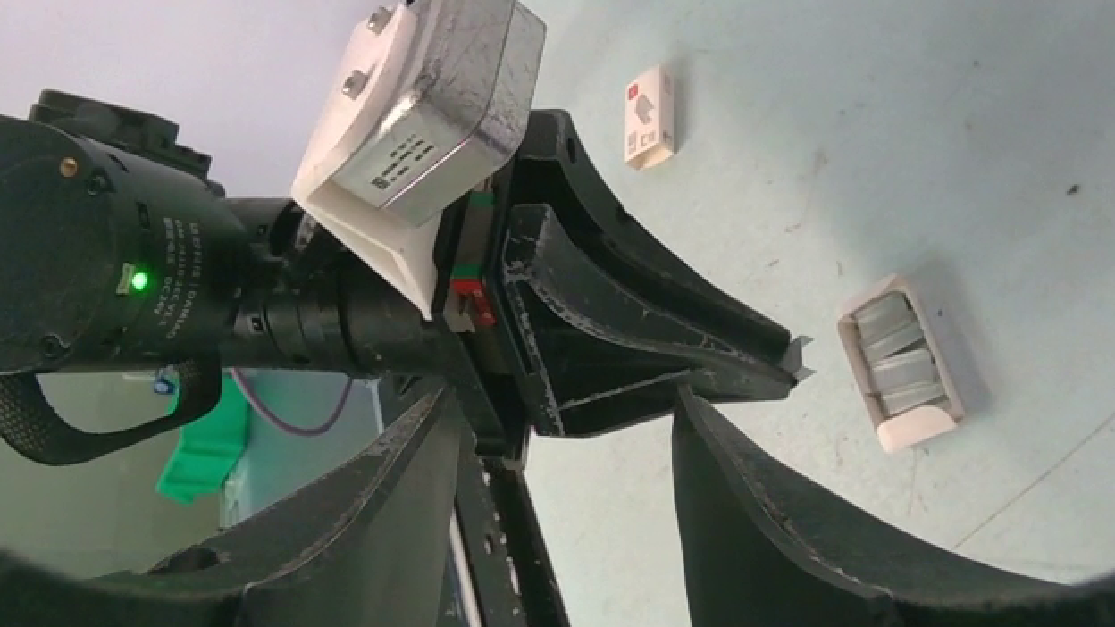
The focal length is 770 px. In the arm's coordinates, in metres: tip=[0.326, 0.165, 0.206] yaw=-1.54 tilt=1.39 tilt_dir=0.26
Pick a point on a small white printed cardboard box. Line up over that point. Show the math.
Small white printed cardboard box: pixel (651, 142)
Where the gripper would land: (1009, 506)
Error right in the picture: about -0.143 m
Error up in the picture: about 0.221 m
Picture right, in the arm's axes = (cos(yaw), sin(yaw)) = (cos(-1.54), sin(-1.54)) = (0.031, -1.000)
Picture up, in the arm's axes = (-sin(yaw), cos(yaw)) = (1.000, 0.031)
Move = error right * picture right + error up * picture up = -0.143 * (0.031, -1.000) + 0.221 * (1.000, 0.031) = (0.217, 0.150) m
New position = tip + move = (0.326, 0.165) + (0.217, 0.150) = (0.543, 0.315) m
Distance to move = sqrt(0.217^2 + 0.150^2) = 0.264 m
Lined up to begin with (within 0.02 m)? 0.264 >= 0.02, so no
